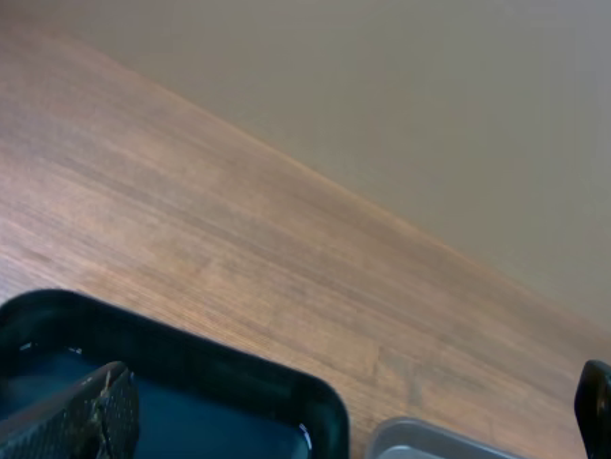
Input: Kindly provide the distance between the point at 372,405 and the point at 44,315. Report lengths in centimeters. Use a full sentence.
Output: Going straight from the point at 372,405 to the point at 44,315 covers 22.0 centimeters.
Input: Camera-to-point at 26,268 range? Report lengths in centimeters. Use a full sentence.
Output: The point at 26,268 lies at roughly 29.5 centimeters from the camera.
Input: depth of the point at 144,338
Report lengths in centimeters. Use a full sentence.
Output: The scene depth at the point at 144,338 is 25.5 centimeters.
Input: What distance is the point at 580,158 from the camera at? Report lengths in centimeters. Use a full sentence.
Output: From the lens, the point at 580,158 is about 53.4 centimeters away.
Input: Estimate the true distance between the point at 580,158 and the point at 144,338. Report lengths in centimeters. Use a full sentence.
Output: Measured point to point, the point at 580,158 and the point at 144,338 are 54.6 centimeters apart.
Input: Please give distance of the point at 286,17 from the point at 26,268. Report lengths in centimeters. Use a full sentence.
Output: The estimated distance from the point at 26,268 to the point at 286,17 is 39.4 centimeters.
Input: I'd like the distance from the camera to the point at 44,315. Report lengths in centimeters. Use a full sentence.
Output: In camera coordinates, the point at 44,315 has a depth of 24.4 centimeters.
